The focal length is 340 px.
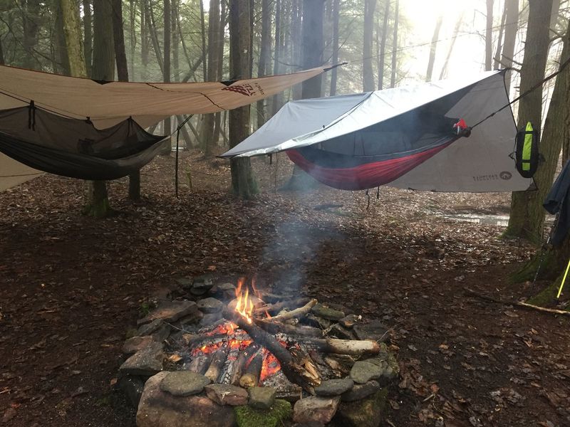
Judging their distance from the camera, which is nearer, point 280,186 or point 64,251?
point 64,251

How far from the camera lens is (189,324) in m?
2.29

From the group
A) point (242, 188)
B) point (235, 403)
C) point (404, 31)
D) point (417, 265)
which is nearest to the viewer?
point (235, 403)

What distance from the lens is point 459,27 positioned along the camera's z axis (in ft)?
51.1

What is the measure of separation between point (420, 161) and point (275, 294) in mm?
2012

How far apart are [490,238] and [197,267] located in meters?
3.57

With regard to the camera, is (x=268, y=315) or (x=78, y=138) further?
(x=78, y=138)

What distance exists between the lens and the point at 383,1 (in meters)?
15.5

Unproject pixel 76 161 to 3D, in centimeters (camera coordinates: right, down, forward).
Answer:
(-184, -46, 299)

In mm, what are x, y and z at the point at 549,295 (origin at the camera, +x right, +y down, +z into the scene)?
(1932, 601, 2467)

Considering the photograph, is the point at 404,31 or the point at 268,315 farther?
the point at 404,31

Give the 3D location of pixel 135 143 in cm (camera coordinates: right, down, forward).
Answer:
(-177, -83, 401)

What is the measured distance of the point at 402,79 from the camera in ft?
62.0

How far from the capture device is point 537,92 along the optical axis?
3.81m

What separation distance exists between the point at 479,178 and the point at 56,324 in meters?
4.27

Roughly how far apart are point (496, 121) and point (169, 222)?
3933 mm

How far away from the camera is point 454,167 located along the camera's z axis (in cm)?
405

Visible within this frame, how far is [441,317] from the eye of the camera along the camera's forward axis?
8.36 ft

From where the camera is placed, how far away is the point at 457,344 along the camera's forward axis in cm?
224

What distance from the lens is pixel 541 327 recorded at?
2.28 m

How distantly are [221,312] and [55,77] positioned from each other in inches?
89.1

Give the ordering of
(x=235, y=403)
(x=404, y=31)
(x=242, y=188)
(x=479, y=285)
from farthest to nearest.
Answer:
(x=404, y=31), (x=242, y=188), (x=479, y=285), (x=235, y=403)

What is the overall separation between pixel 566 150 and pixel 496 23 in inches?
646
